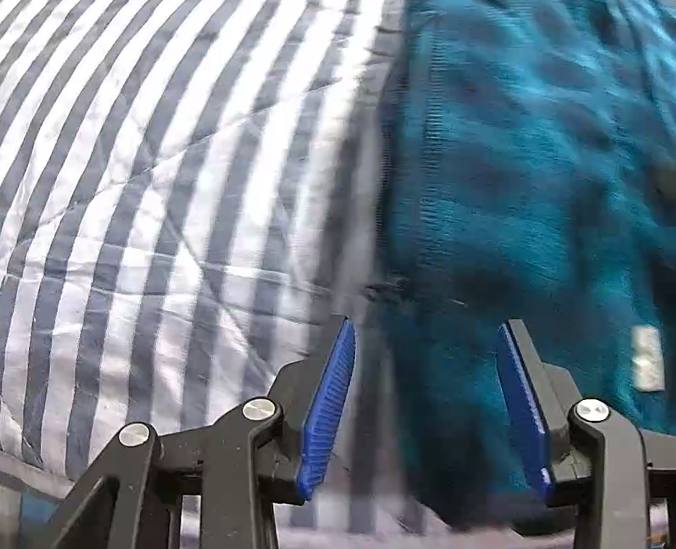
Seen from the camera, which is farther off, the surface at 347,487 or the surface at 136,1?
surface at 136,1

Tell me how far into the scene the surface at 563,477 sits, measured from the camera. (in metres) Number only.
0.063

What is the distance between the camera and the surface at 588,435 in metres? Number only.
0.068

